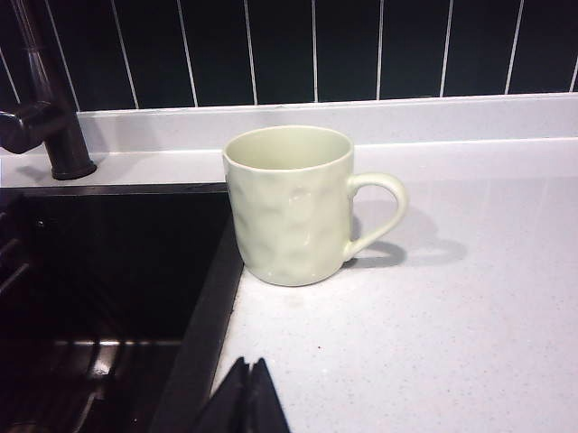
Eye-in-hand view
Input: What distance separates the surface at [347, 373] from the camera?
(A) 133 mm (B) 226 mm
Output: B
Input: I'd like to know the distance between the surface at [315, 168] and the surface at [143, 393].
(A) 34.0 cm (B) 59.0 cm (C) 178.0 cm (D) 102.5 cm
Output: A
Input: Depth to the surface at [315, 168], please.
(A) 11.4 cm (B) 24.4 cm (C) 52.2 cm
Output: B
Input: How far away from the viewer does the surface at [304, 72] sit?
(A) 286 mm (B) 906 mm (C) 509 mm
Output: C
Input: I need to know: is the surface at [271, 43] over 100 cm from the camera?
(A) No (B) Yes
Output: A
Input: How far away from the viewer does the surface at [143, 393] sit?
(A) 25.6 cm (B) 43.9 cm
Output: B
